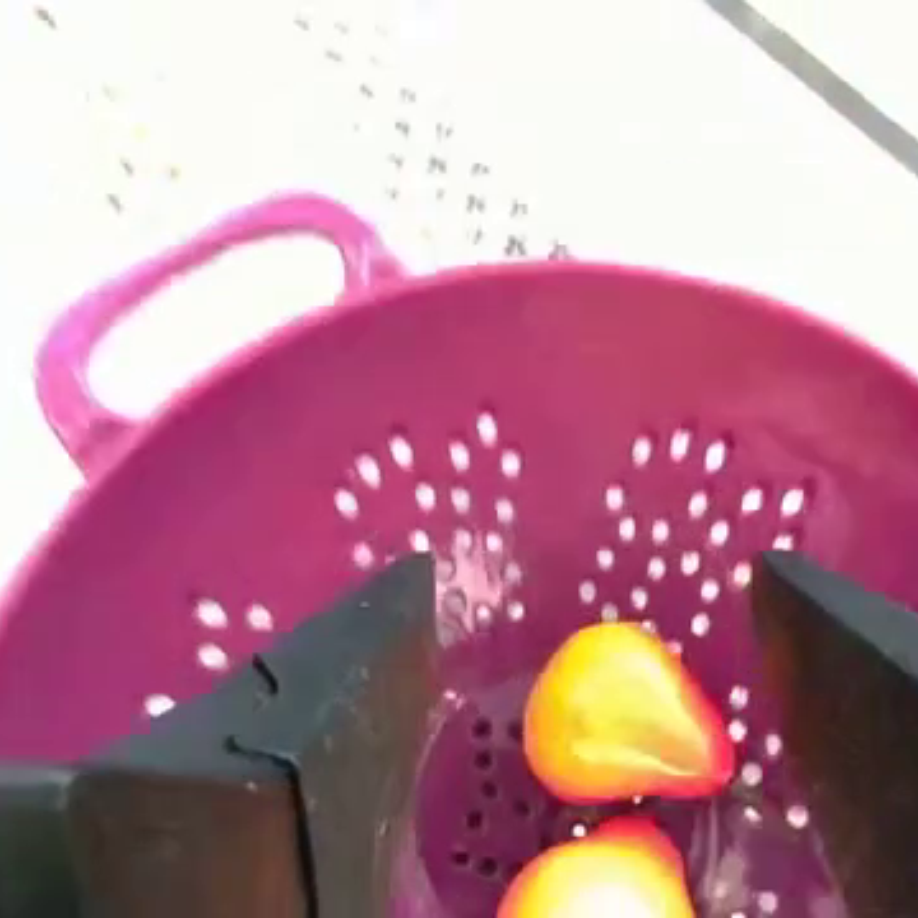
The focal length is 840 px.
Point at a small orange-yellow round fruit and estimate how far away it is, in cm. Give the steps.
Location: (626, 738)
Edges: (524, 716), (715, 707)
Span in the image = sqrt((715 - 524)**2 + (716 - 707)**2) = 191 px
True span ~ 3.4 cm
Depth = focal length * true span / span in the image = 840 * 3.4 / 191 = 15.0 cm
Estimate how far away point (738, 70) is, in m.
0.422
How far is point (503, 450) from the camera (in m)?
0.149
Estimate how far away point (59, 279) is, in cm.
35.4
